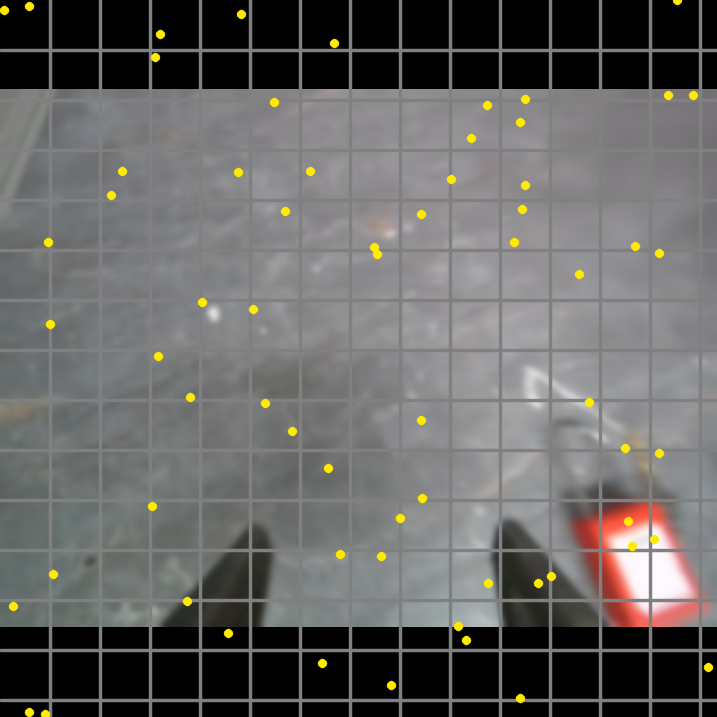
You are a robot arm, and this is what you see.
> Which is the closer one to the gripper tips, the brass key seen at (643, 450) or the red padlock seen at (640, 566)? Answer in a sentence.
Of the brass key seen at (643, 450) and the red padlock seen at (640, 566), the manipulator's fingertips sit nearer to the red padlock.
